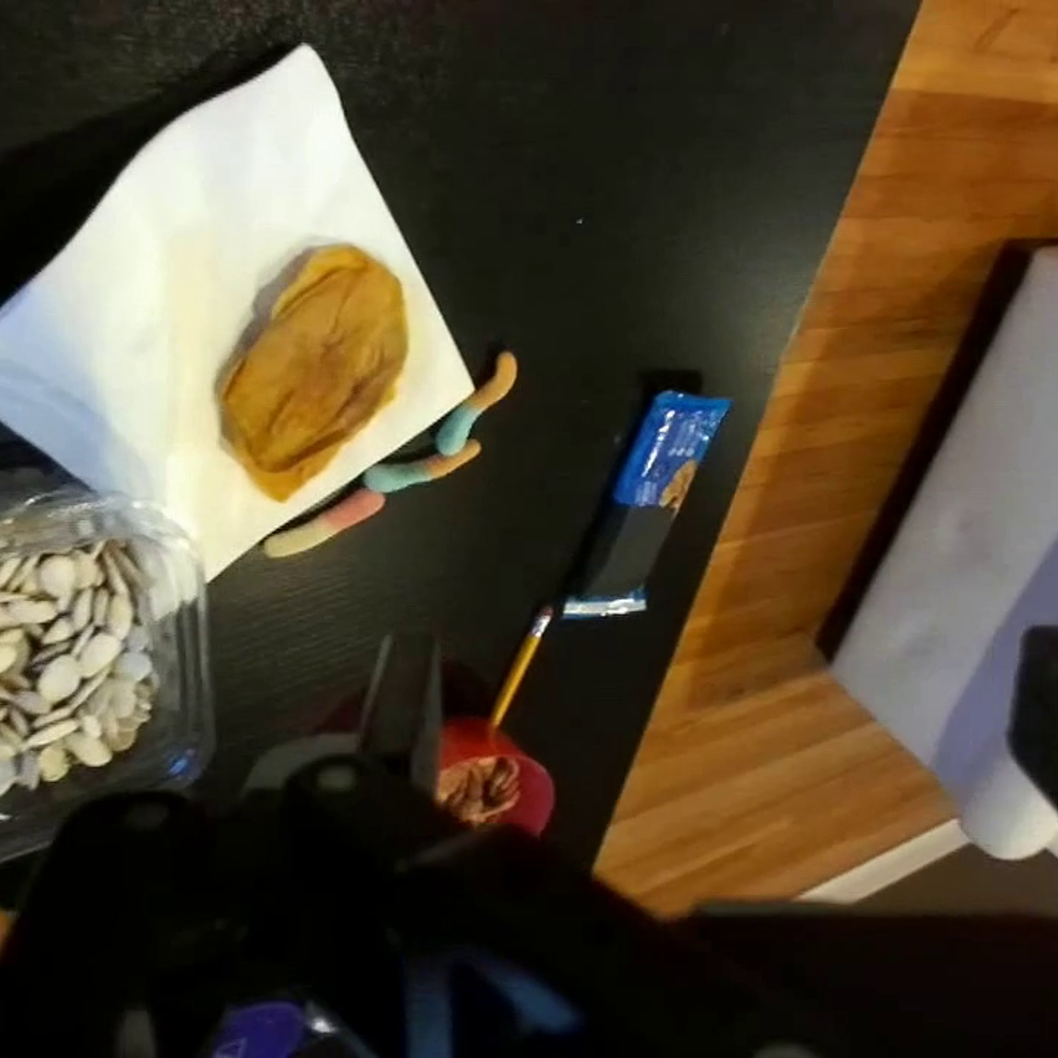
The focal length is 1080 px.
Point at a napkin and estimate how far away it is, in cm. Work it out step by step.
Location: (94, 362)
Opposite edges: (44, 451), (390, 212)
Apparent span = √((390 - 44)² + (451 - 212)²) = 421 px
True span ≈ 14.6 cm
Distance from the camera = focal length × true span / apparent span = 1080 × 14.6 / 421 = 37.5 cm
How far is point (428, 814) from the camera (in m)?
0.107
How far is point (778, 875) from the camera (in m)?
3.328
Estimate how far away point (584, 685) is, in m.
0.665
